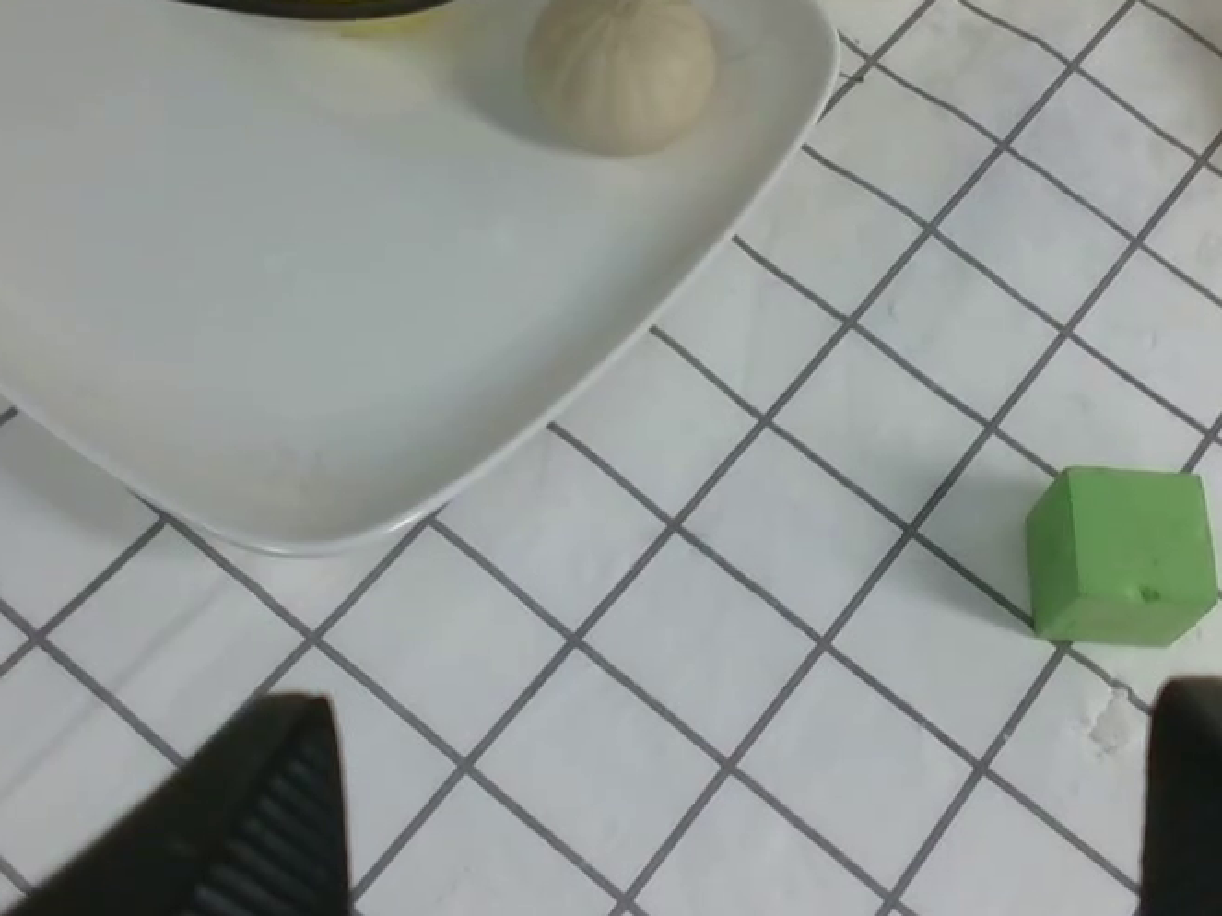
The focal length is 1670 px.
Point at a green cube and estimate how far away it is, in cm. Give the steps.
Location: (1123, 561)
Edge pixels: (1029, 557), (1213, 557)
Apparent size = 1213 - 1029 = 184 px
Actual size ≈ 4.3 cm
Distance from the camera = focal length · actual size / apparent size = 1670 · 4.3 / 184 = 39.0 cm
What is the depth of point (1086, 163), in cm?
49.0
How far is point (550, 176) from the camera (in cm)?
45.7
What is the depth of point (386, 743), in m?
0.384
